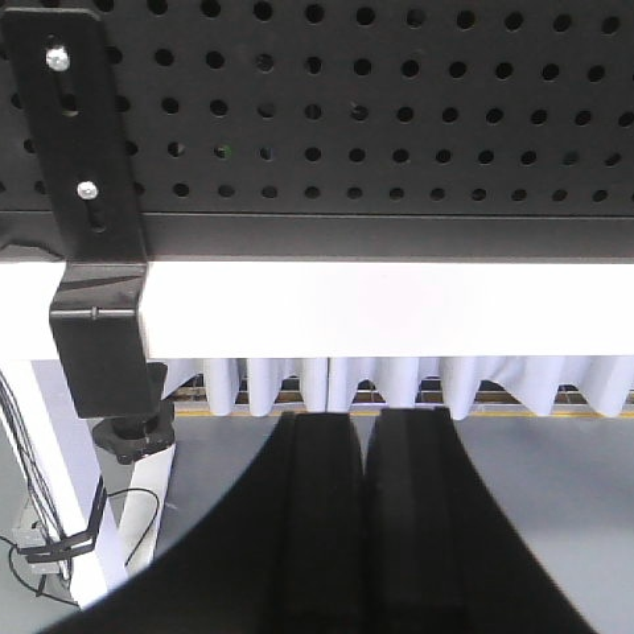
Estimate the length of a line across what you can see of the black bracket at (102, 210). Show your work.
Actual size ≈ 3.2 cm
Opposite edges: (54, 219), (137, 205)
Size in pixels = √((137 - 54)² + (219 - 205)²) = 84 px
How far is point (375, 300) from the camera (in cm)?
26.0
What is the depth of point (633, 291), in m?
0.272
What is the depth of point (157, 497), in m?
1.116
